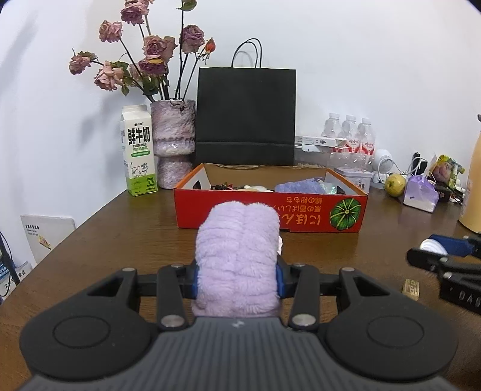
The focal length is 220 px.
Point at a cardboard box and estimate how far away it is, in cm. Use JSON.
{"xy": [301, 212], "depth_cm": 34.9}
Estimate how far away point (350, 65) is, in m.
0.579
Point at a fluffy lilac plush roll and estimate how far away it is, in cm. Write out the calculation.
Position in the image: (237, 239)
Endpoints: (195, 258), (276, 260)
Size in pixels = sqrt((276 - 195)^2 + (260 - 258)^2) = 81 px
True size ≈ 4.3 cm
Distance = focal length * true size / size in pixels = 220 * 4.3 / 81 = 11.7 cm
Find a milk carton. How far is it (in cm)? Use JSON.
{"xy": [136, 121], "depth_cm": 48.5}
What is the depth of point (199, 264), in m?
0.112
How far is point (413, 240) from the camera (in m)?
0.319
